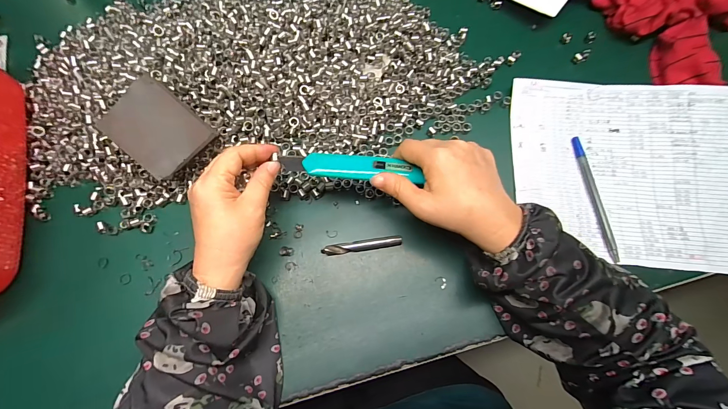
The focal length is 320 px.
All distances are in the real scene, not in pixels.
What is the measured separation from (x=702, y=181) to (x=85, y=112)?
65.3 cm

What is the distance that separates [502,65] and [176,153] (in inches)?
15.11

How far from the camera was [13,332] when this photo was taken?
31.7 centimetres

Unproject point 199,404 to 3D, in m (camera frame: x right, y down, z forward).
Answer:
(-0.122, 0.148, 0.236)

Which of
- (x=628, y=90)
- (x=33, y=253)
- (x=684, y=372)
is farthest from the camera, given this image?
(x=628, y=90)

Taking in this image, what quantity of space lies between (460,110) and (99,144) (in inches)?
15.37

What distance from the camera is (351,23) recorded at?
378 mm

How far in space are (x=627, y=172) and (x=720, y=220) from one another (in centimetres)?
9.7

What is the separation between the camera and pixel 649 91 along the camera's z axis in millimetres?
371

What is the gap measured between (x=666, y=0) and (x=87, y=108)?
2.245ft

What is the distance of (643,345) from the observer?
239mm

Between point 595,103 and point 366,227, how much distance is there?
1.001ft

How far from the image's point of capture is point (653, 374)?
0.23 metres

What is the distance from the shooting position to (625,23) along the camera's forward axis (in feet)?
1.31

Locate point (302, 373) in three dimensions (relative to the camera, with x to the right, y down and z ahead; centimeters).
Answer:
(-5.6, 15.4, 29.1)

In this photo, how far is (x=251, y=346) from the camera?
284mm

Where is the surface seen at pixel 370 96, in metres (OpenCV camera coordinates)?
(0.007, -0.123, 0.363)

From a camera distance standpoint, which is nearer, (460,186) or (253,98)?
(460,186)

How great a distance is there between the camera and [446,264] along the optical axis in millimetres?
318

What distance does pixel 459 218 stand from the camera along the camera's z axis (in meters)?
0.25

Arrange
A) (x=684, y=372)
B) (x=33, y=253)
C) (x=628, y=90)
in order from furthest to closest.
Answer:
(x=628, y=90), (x=33, y=253), (x=684, y=372)

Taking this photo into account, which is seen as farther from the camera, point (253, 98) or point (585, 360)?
point (253, 98)

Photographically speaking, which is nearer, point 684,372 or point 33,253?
point 684,372
